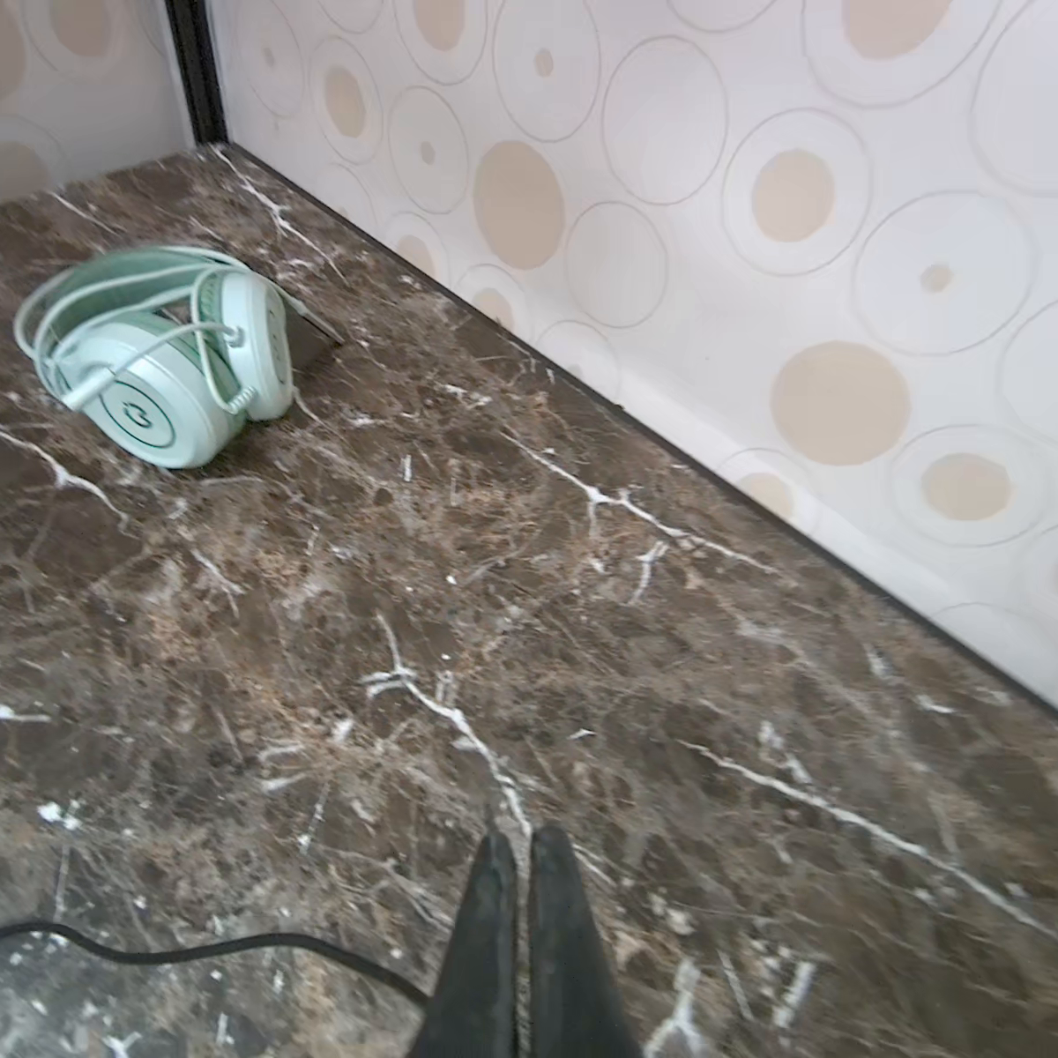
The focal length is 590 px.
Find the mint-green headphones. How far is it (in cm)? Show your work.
Pixel: (169, 394)
Opposite edges: (101, 427), (230, 256)
Size in the image = sqrt((230 - 101)**2 + (427 - 256)**2) = 214 px
True size ~ 14.6 cm
Depth = focal length * true size / size in the image = 590 * 14.6 / 214 = 40.3 cm
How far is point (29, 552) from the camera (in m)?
0.383
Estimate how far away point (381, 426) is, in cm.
50.4
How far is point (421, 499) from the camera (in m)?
0.470
